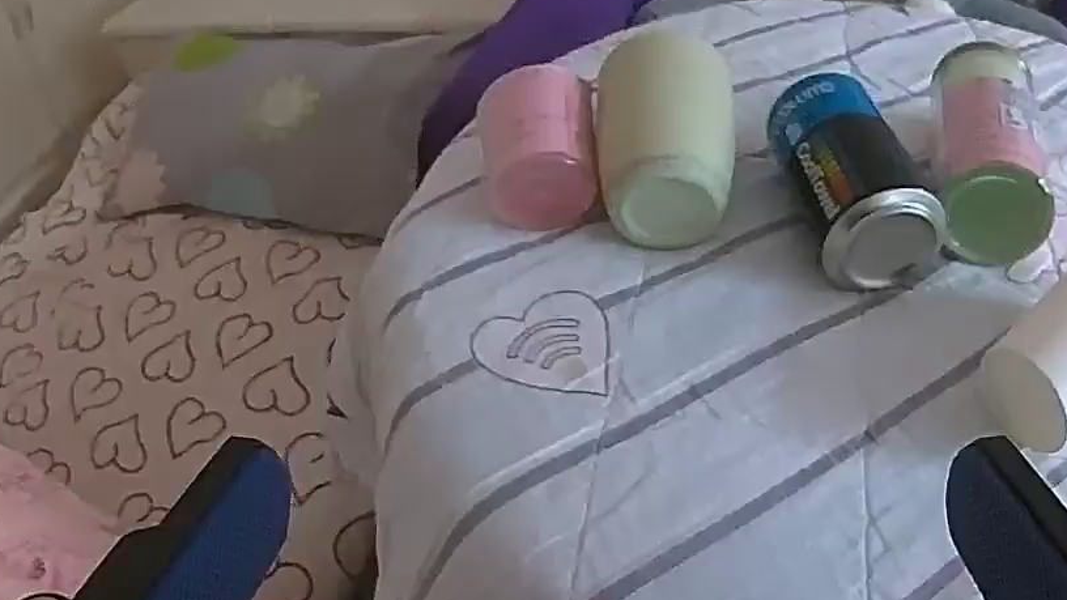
The pink cup @ 532,116 has a width of 0.06 m.
The longest side of the pink cup @ 532,116 is approximately 0.09 m.
The direct distance between the striped white cloth @ 670,577 and the green lid @ 997,211 works out to 0.24 m.
